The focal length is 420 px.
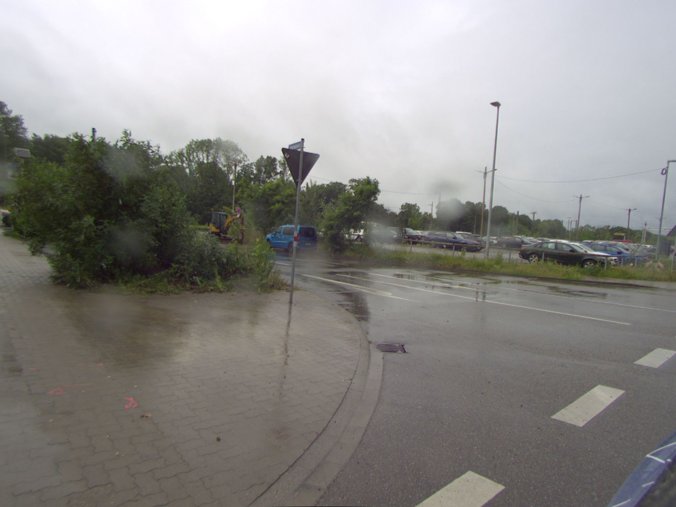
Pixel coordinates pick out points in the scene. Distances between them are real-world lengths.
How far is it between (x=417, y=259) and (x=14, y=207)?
1898 cm

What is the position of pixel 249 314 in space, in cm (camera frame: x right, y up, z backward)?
(-150, -99, -705)

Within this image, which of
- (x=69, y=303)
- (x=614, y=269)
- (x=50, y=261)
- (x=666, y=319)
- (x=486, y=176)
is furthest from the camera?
(x=486, y=176)

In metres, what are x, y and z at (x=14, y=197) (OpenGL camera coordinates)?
(-6.25, 1.03, -7.87)

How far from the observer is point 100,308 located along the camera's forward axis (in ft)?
21.0

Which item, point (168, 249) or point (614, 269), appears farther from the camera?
point (614, 269)

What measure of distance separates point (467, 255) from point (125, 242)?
74.0ft

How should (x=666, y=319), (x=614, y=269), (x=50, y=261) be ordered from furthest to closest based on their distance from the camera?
(x=614, y=269) > (x=666, y=319) > (x=50, y=261)

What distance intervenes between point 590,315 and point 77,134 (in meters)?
11.4

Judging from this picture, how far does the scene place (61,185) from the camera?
7.65 metres

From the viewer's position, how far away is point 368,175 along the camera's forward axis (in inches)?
1034

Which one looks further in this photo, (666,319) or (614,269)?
(614,269)

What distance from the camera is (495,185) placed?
2323 centimetres

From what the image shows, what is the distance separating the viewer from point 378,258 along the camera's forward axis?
24.9m

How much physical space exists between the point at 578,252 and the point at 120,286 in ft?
72.7

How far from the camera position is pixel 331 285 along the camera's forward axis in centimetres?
1202

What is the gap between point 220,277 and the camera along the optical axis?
9505mm

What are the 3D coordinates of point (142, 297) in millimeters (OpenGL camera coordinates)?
(-3567, -777, -7533)

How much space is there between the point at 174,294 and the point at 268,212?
83.0 feet

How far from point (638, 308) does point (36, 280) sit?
1381 centimetres

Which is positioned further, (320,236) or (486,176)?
(486,176)

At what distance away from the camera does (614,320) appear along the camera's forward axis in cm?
891

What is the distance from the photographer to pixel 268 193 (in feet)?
110
